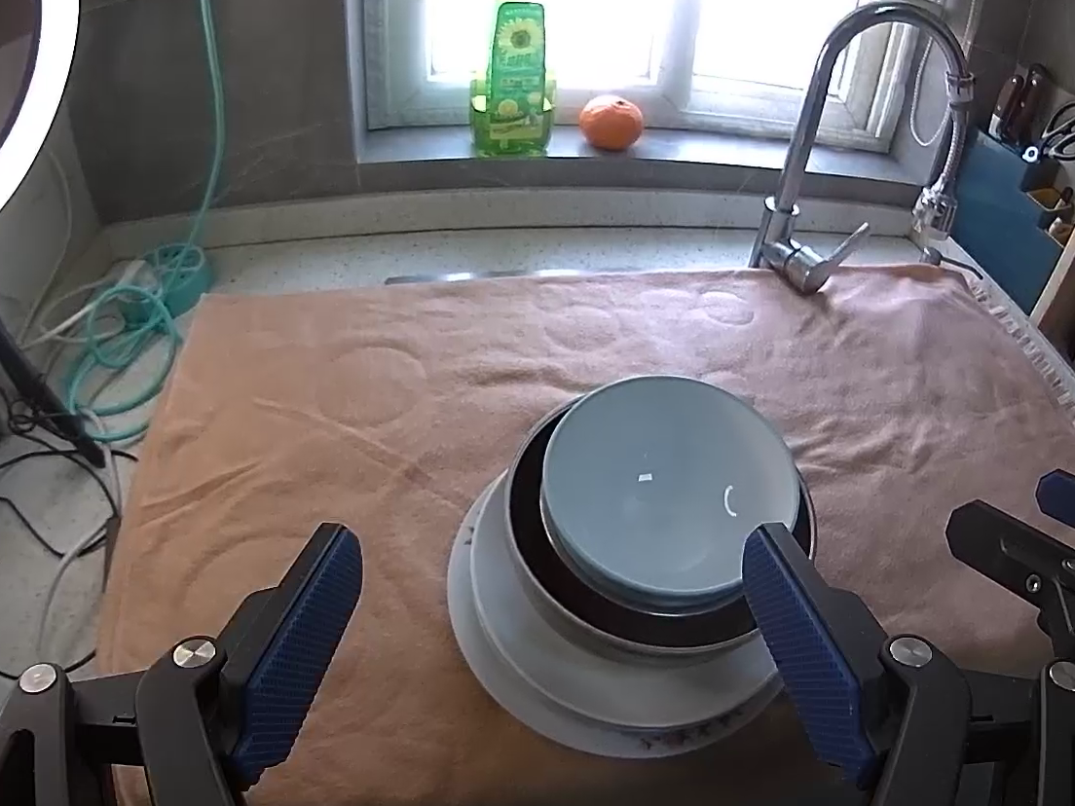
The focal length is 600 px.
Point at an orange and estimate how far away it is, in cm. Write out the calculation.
Pixel: (610, 120)
Edges: (578, 123), (643, 123)
Apparent size = 643 - 578 = 65 px
True size ~ 7.6 cm
Depth = focal length * true size / apparent size = 600 * 7.6 / 65 = 70.2 cm
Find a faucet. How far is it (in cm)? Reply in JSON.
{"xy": [804, 269], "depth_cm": 55.5}
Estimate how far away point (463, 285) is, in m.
0.544
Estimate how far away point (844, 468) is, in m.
0.410
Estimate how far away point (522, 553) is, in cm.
23.4
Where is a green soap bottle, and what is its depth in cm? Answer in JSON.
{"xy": [512, 93], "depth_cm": 59.3}
